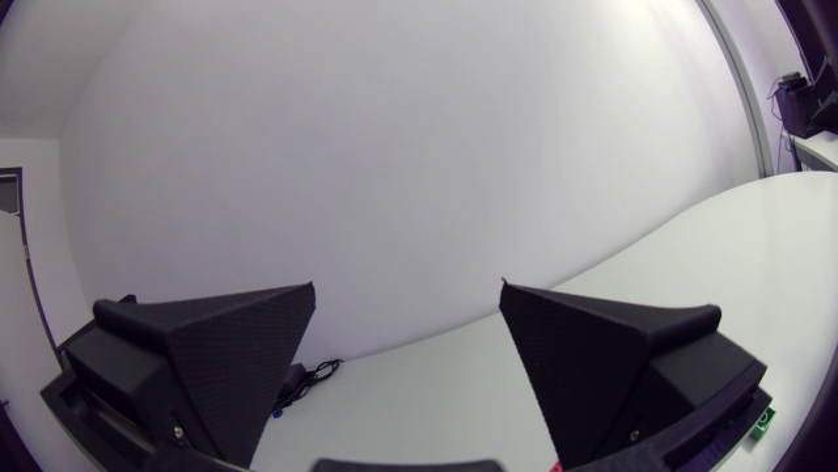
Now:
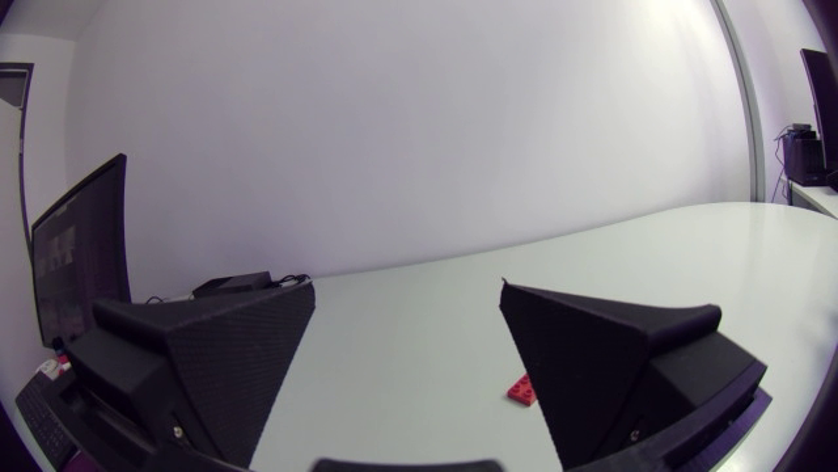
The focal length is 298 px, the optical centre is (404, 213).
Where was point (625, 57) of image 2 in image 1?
[611, 62]
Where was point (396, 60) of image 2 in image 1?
[381, 130]
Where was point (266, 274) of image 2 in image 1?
[299, 366]
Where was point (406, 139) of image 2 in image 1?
[410, 211]
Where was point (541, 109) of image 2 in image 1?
[539, 146]
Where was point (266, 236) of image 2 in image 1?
hidden
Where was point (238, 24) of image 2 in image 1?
[212, 116]
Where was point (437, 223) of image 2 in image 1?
[458, 286]
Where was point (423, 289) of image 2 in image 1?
[458, 361]
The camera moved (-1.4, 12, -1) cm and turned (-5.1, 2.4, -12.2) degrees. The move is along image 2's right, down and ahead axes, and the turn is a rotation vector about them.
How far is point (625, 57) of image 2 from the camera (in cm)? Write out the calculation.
Same point in image 1: (611, 62)
Lens distortion: too large to triangulate
Depth: about 64.2 cm
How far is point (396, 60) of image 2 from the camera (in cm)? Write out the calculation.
Same point in image 1: (381, 130)
Lens distortion: too large to triangulate
Depth: about 72.1 cm
